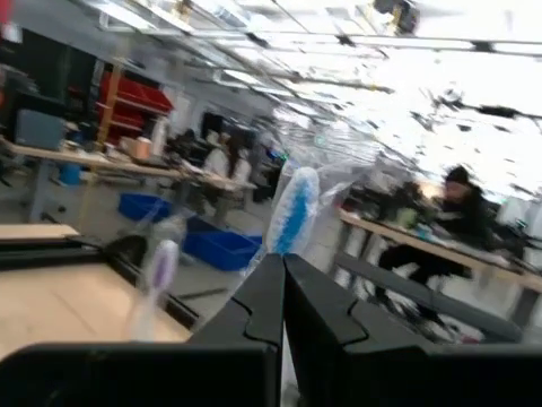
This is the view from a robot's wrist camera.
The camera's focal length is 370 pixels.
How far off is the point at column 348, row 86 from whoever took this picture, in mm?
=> around 4812 millimeters
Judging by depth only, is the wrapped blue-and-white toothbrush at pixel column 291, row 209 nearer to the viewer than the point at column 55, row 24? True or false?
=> true
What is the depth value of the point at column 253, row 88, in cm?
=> around 536.0 centimeters
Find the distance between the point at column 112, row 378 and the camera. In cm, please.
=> around 3.4 centimeters
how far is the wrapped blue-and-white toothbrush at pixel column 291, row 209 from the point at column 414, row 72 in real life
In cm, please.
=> around 473.7 centimeters
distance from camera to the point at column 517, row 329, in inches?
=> around 85.1 inches
